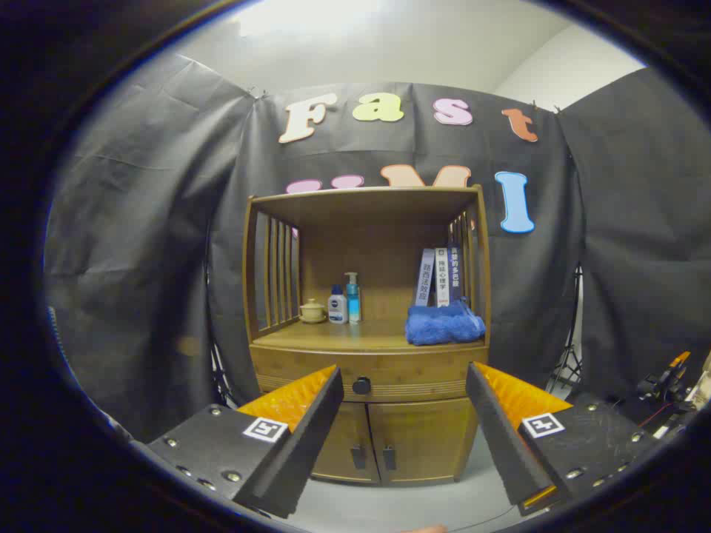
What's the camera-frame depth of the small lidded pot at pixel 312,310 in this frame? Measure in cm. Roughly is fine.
83 centimetres

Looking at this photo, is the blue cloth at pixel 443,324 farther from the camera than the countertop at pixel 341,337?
no

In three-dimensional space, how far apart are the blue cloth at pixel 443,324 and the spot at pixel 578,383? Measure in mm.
1161 millimetres

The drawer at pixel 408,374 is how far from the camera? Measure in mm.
502 millimetres

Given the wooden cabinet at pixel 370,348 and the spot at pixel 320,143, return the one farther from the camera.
the spot at pixel 320,143

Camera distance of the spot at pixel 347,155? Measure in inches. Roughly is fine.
40 inches

